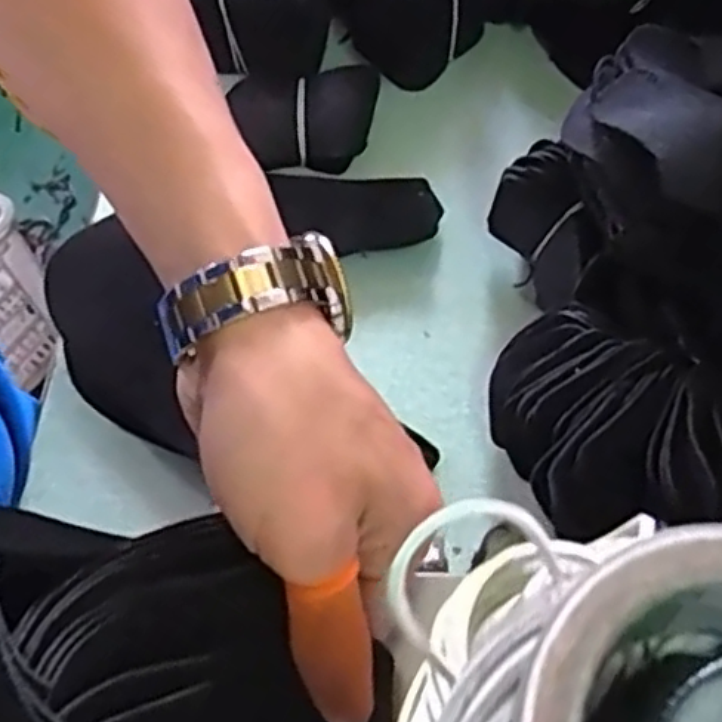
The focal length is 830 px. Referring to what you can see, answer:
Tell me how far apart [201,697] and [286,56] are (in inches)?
15.85

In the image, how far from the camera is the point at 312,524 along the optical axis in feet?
0.79

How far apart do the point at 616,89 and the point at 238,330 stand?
0.21 meters

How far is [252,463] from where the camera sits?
24.3cm

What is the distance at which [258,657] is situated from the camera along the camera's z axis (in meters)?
0.25

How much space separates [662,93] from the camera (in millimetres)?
334

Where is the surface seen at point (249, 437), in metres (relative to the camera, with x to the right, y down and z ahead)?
(-0.030, 0.020, 0.242)

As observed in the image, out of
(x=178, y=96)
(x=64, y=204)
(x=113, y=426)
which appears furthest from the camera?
(x=64, y=204)

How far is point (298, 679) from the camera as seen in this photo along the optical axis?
0.851 feet

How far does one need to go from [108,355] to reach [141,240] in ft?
0.68

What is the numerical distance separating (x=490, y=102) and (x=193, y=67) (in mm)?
333

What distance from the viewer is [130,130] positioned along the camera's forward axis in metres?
0.28

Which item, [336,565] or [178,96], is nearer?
[336,565]

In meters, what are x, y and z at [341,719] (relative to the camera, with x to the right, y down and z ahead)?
(-0.004, 0.100, 0.259)

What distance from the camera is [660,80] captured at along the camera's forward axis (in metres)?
0.34

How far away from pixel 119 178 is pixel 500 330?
10.55 inches

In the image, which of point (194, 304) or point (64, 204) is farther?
point (64, 204)

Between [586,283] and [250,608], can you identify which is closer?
[250,608]

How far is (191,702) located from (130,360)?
0.27 meters

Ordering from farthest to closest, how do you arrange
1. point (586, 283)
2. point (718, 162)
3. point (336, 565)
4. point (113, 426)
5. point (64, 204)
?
point (64, 204), point (113, 426), point (586, 283), point (718, 162), point (336, 565)

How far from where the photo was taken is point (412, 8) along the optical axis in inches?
19.95

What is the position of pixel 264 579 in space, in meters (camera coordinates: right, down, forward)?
(-0.027, 0.061, 0.258)

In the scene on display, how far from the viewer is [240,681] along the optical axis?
0.25 m
